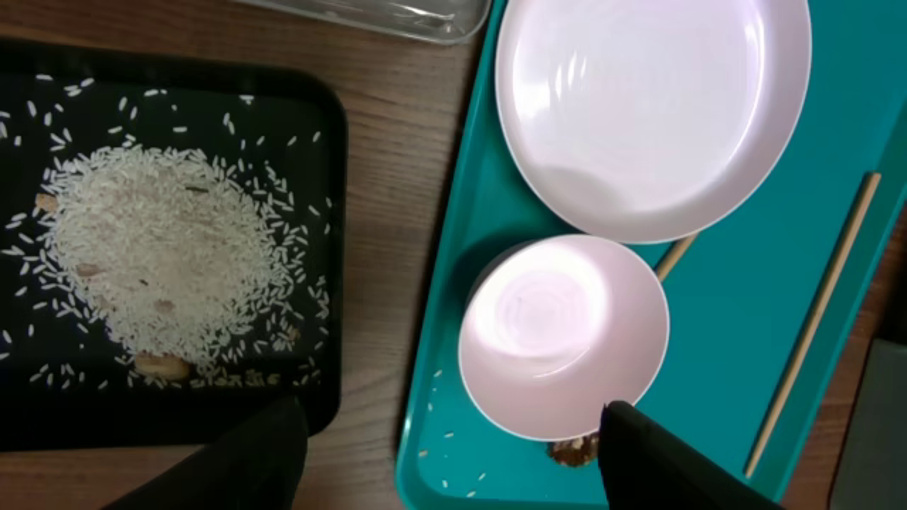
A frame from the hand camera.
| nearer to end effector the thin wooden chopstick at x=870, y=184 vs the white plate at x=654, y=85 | The white plate. |
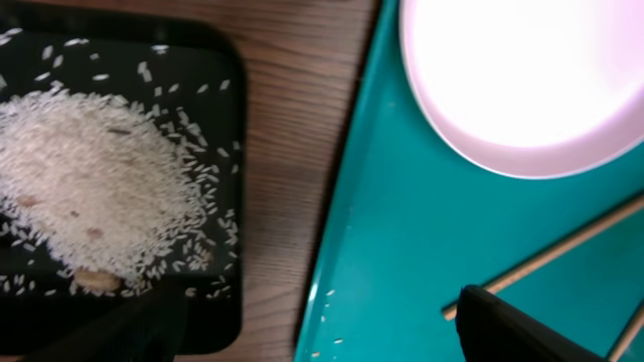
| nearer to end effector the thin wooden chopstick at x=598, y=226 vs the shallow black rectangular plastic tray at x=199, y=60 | The shallow black rectangular plastic tray. |
